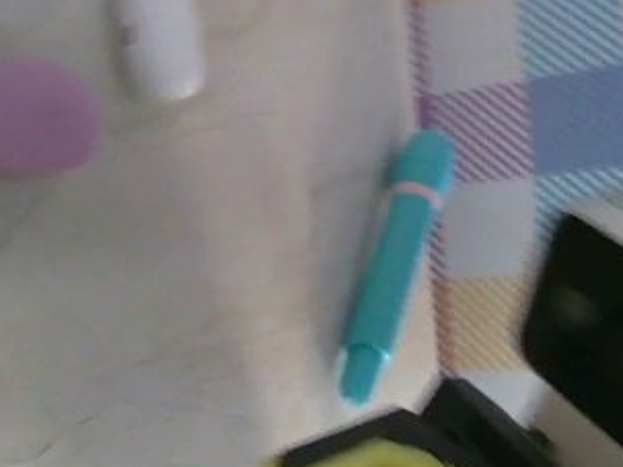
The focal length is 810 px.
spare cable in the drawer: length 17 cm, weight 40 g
Input: What's the distance to the lilac case at <17, 116> from the camera position?
Output: 275 millimeters
Input: Work out how far the point at <159, 36> is from the camera's viewpoint.
Output: 363 millimeters
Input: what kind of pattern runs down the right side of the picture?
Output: checked, with striped and plain squares
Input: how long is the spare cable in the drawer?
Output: 17 cm
Input: the point at <210, 163> further from lens than the teal pen at <391, 264>
Yes or no?
Output: no
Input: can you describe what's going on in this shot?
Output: a blurry view looks down on a pale surface with a teal pen-like object lying on it, and a rounded purple thing and a white object near the upper left. a colorful checked area runs along the right, and dark gripper parts with a bit of yellow show at the bottom right.
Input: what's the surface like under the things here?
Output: it's a pale, off-white surface with faint vein-like lines, a bit like marble.
